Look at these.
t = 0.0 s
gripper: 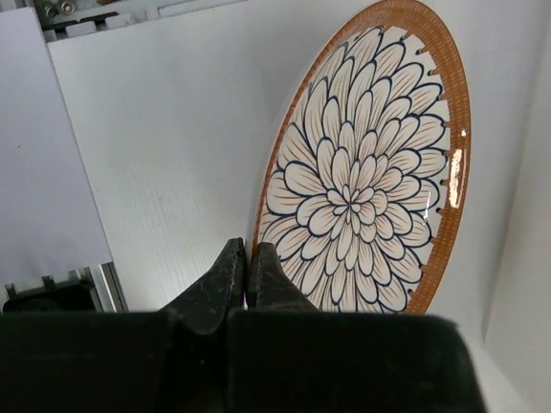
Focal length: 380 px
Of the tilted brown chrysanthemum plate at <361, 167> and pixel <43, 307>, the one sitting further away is pixel <43, 307>.
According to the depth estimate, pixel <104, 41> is 265 mm from the camera.
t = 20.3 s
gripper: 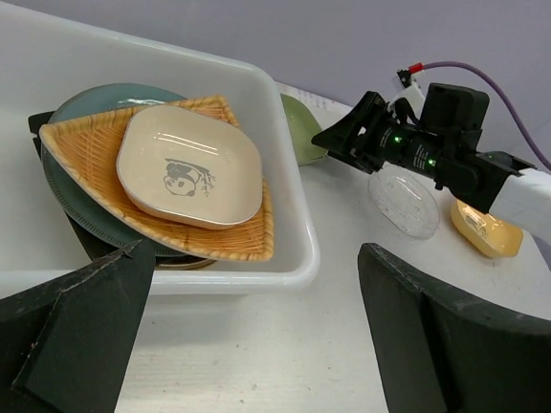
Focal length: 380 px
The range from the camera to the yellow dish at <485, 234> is 721 mm.
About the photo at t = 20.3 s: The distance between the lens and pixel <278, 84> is 728 mm.
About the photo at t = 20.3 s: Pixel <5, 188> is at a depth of 396 mm.
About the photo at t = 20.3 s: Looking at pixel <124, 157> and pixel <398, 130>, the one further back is pixel <398, 130>.
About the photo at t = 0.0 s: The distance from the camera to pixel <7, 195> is 275 mm.
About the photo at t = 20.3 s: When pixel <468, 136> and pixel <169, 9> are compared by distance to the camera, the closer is pixel <468, 136>.
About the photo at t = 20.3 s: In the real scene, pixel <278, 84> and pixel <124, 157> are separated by 458 mm, point to point.
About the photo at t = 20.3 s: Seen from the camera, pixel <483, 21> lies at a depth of 658 mm.
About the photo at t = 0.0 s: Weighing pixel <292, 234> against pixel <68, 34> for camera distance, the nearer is pixel <292, 234>.
